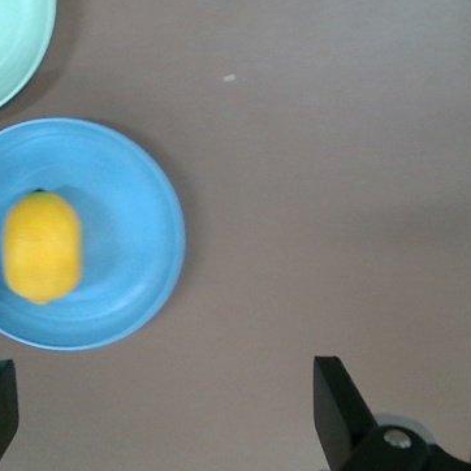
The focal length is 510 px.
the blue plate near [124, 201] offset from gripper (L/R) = 0.049 metres left
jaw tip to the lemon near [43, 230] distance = 0.235 metres
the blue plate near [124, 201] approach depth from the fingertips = 0.260 metres
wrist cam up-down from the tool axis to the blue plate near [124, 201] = 0.016 metres up
